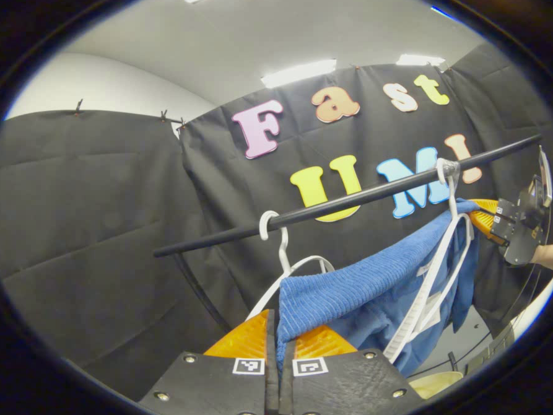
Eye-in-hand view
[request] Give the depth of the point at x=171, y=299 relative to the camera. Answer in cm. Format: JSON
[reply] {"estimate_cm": 63.7}
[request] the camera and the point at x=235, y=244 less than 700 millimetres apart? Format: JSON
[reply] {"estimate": false}
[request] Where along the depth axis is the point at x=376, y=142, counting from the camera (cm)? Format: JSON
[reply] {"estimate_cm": 83.1}
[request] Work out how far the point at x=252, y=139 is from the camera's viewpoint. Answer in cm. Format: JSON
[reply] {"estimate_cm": 95.2}
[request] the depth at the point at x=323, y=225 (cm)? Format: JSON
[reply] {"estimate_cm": 92.5}
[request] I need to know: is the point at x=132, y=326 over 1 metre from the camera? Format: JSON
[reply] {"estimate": false}
